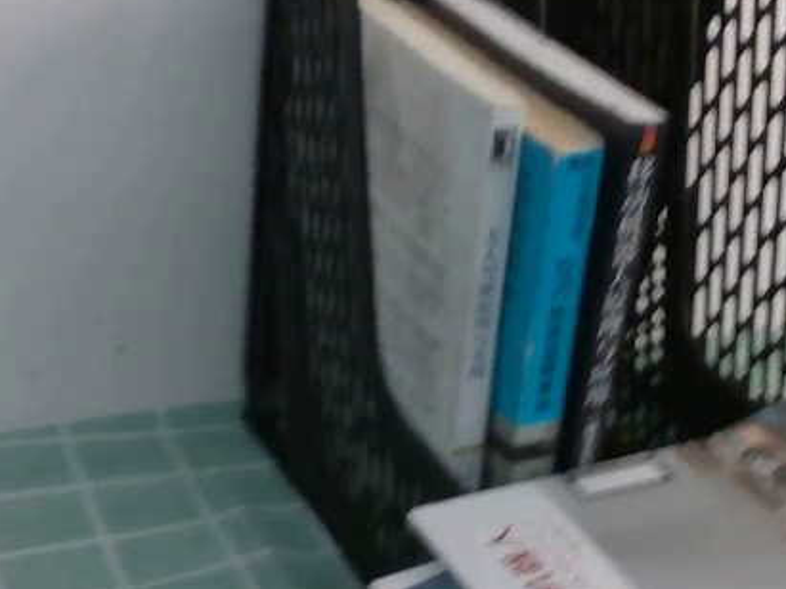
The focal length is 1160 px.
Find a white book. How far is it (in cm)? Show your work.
Pixel: (442, 121)
Opposite edges: (440, 35), (461, 480)
Size in pixels = √((461 − 440)² + (480 − 35)²) = 445 px
Physical size ≈ 15.5 cm
Distance = focal length × physical size ÷ size in pixels = 1160 × 15.5 ÷ 445 = 40.4 cm
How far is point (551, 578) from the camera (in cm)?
38.1
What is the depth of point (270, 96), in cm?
53.6
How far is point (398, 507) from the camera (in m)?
0.481
